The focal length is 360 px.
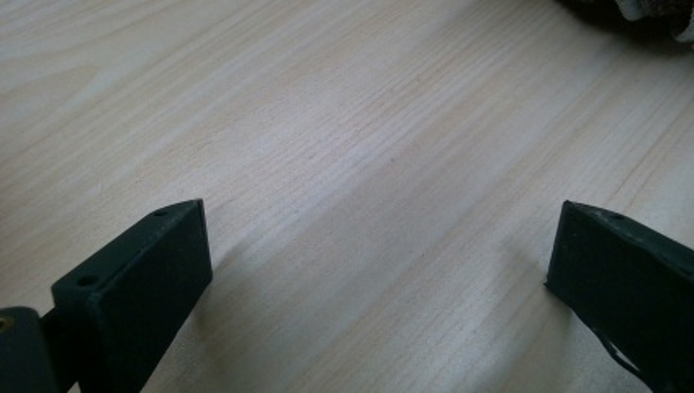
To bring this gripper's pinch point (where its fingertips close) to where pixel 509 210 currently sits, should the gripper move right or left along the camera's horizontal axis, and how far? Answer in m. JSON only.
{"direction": "right", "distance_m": 0.040}

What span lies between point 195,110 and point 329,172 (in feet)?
0.178

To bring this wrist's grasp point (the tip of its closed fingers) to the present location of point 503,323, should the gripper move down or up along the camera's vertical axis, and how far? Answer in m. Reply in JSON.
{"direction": "down", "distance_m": 0.026}

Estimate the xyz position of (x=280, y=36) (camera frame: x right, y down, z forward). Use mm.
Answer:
(-26, -63, 141)

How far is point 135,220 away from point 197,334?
4.1 centimetres

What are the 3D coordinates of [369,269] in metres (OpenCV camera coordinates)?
(0.006, 0.020, 0.100)

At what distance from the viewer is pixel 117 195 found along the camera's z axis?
0.110 m

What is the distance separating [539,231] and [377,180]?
5.0 centimetres

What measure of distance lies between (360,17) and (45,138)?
12.4 centimetres

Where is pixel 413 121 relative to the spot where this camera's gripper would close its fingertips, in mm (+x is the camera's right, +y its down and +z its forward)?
(13, -33, 8)

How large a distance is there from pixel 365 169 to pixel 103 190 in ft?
0.272

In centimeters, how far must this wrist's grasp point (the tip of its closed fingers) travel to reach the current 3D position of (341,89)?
5.0

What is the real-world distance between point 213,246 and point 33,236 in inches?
2.14

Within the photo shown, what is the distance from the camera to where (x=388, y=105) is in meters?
0.125

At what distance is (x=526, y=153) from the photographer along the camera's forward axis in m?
0.116

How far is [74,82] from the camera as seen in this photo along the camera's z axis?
131mm

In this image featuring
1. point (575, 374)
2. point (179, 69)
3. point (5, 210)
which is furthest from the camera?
point (179, 69)

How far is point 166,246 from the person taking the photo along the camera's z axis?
0.225 feet

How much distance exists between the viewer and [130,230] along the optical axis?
70mm

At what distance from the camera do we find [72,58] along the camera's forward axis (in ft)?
0.448

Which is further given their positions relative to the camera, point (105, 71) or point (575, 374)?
point (105, 71)

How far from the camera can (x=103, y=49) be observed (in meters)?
0.138

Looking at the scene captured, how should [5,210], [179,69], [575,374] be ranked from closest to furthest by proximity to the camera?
[575,374] < [5,210] < [179,69]

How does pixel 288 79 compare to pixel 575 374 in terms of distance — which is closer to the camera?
pixel 575 374

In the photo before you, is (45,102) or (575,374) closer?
(575,374)

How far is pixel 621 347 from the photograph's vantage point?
69 millimetres

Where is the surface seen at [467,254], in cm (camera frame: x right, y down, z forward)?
(3.4, 1.7, 10.2)
